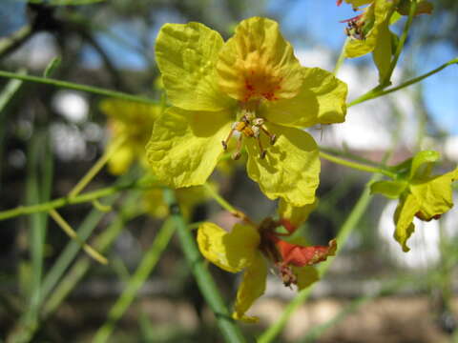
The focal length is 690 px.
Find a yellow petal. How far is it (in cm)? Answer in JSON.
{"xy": [190, 66], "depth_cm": 10.4}
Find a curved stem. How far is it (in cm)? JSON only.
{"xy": [357, 165], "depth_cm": 10.9}
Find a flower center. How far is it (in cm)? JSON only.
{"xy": [248, 131], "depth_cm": 10.8}
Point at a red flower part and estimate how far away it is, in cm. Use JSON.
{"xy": [304, 252], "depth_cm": 11.1}
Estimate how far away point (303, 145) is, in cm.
10.5
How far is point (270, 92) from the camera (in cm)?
10.7
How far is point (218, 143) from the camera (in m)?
0.109
